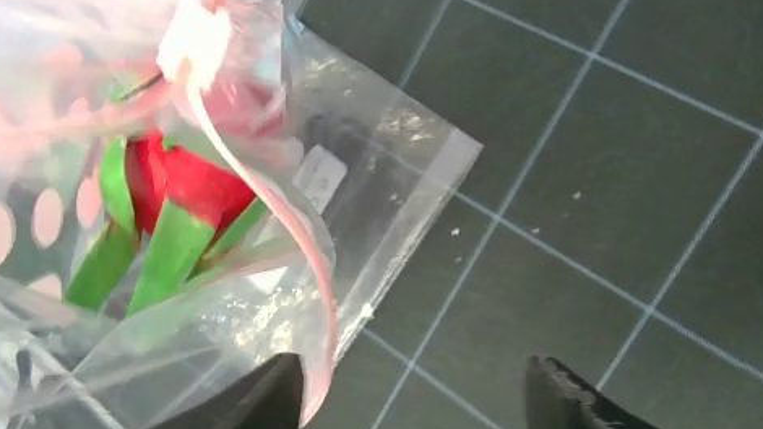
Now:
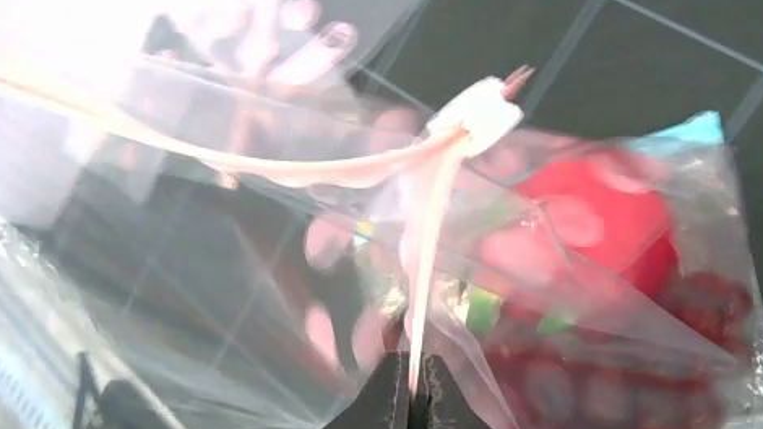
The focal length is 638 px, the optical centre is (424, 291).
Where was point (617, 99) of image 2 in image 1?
[469, 88]
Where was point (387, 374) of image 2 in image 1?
on the gripper
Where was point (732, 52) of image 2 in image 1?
[562, 40]
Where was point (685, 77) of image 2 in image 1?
[524, 64]
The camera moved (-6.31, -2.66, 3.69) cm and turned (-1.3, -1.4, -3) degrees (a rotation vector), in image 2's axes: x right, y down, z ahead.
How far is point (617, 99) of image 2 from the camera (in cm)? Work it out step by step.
Same point in image 1: (469, 88)
Lens distortion: small
Corrected for the turn = (469, 88) rotated by (1.3, 1.4, 3) degrees = (496, 75)
Disparity in x = 496 − 617 = -121 px
Pixels from centre = 496 − 424 = 72 px
Depth = (focal length × move right − pixels from centre × move ahead) ÷ disparity = (638 × (-6.31) − 72 × 3.69) ÷ (-121) = (-4025.78 − 265.68) ÷ (-121) = -4291.46 ÷ (-121) = 35.5 cm
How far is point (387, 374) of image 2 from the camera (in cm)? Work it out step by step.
Same point in image 1: it moves with the camera, so can't triangulate
Depth by eye ≈ 12.4 cm
